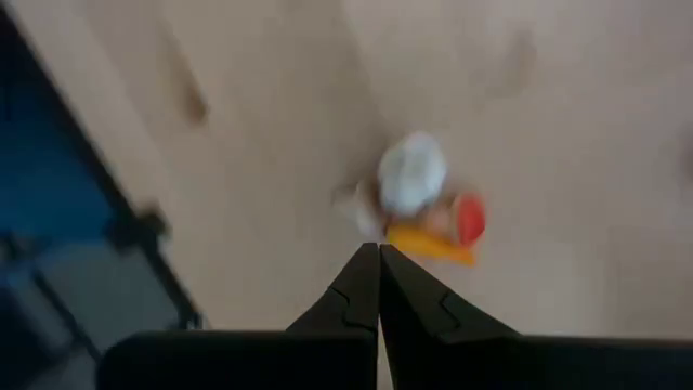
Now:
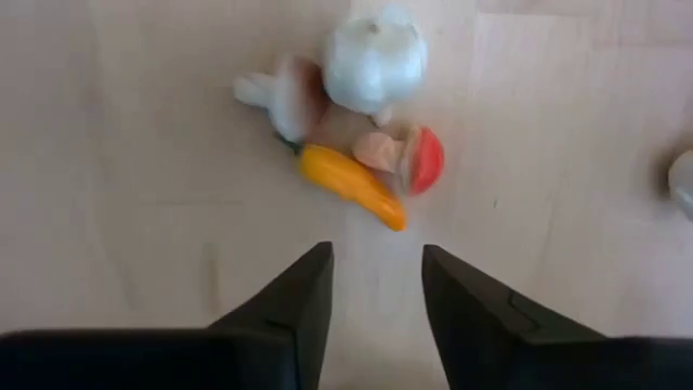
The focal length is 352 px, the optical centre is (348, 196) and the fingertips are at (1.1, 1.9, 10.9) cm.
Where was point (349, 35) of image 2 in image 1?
[391, 166]
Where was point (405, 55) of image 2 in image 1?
[425, 175]
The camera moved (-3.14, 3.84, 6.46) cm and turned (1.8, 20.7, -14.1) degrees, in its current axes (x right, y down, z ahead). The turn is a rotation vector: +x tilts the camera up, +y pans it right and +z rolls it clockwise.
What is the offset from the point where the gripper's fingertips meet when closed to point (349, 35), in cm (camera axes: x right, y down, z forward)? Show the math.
In image 1: (391, 166)
Lens distortion: small
With the camera's turn undone = (391, 166) rotated by (-1.8, -20.7, 14.1) degrees = (268, 172)
Shift in y = 172 - 35 = 137 px
Pixels from centre = 172 - 196 = -24 px
Depth = (focal length × move down - pixels from centre × move ahead) / shift = (352 × 3.84 - (-24) × 6.46) / 137 = (1351.68 - (-155.04)) / 137 = 1506.72 / 137 = 11.0 cm
Right of the camera = (x - centre x) × depth / focal length = (349 - 348) × 11.0 / 352 = 0.0 cm
Down from the camera = (y - centre y) × depth / focal length = (35 - 196) × 11.0 / 352 = -5.0 cm
Offset = (right, down, depth) - fingertips = (0.0, -5.0, 11.0) - (1.1, 1.9, 10.9) = (-1.1, -6.9, 0.1) cm
If I closed now, would that point be between the fingertips? no
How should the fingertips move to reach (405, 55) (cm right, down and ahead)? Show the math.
In image 1: (425, 175)
Lens distortion: small
With the camera's turn undone = (425, 175) rotated by (-1.8, -20.7, 14.1) degrees = (299, 190)
Shift in y = 190 - 55 = 135 px
Pixels from centre = 190 - 196 = -6 px
Depth = (focal length × move down - pixels from centre × move ahead) / shift = (352 × 3.84 - (-6) × 6.46) / 135 = (1351.68 - (-38.76)) / 135 = 1390.44 / 135 = 10.3 cm
Right of the camera = (x - centre x) × depth / focal length = (405 - 348) × 10.3 / 352 = 1.7 cm
Down from the camera = (y - centre y) × depth / focal length = (55 - 196) × 10.3 / 352 = -4.1 cm
Offset = (right, down, depth) - fingertips = (1.7, -4.1, 10.3) - (1.1, 1.9, 10.9) = (0.6, -6.0, -0.6) cm
If I closed now, would that point be between the fingertips? no
